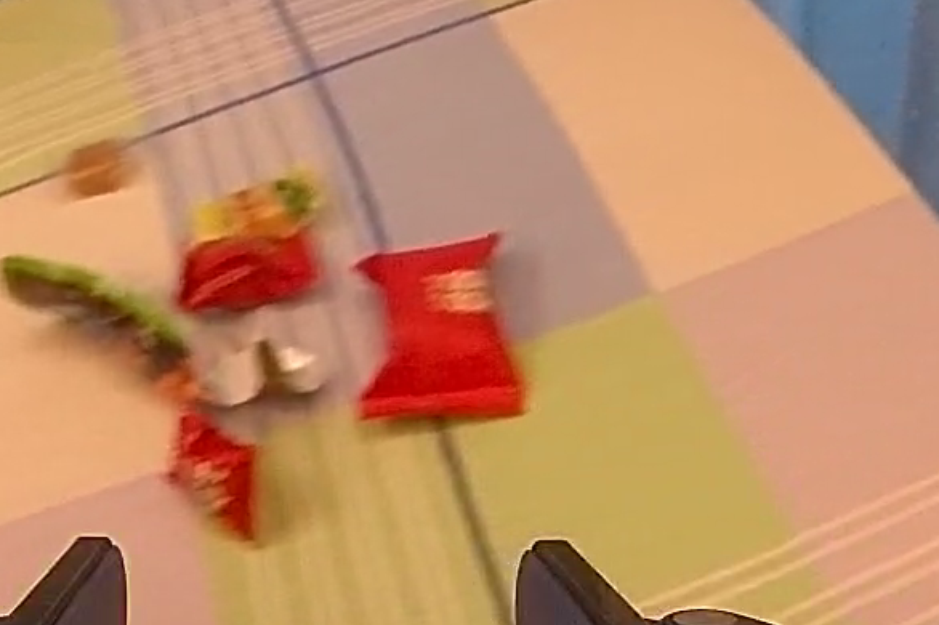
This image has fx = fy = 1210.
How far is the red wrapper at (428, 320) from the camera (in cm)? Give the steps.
Actual size ≈ 5.5 cm
Endpoints: (417, 249), (446, 422)
Size in the image = √((446 - 417)² + (422 - 249)²) = 175 px
Distance = focal length · actual size / size in the image = 1210 · 5.5 / 175 = 38.0 cm
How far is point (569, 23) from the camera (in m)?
0.48
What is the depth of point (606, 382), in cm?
34.6
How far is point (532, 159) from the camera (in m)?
0.42
